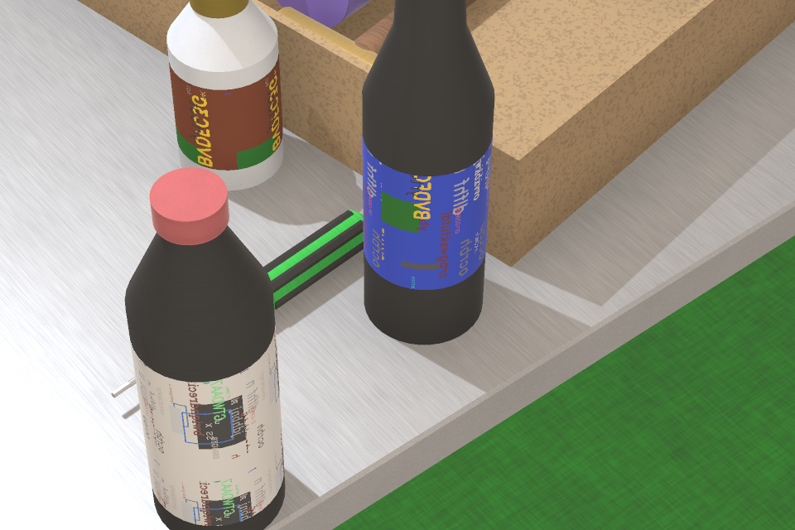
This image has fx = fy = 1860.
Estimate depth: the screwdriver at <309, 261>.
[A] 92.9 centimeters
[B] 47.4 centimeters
[A] 92.9 centimeters
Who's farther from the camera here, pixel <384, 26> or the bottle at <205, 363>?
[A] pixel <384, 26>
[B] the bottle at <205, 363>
[A] pixel <384, 26>
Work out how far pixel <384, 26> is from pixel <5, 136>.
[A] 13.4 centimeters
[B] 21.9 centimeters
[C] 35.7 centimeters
[B] 21.9 centimeters
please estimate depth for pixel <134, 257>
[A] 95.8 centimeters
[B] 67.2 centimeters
[A] 95.8 centimeters
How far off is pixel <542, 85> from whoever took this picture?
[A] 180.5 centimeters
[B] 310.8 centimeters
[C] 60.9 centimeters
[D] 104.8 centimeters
[D] 104.8 centimeters
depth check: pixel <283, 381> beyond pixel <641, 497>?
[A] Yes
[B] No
[B] No
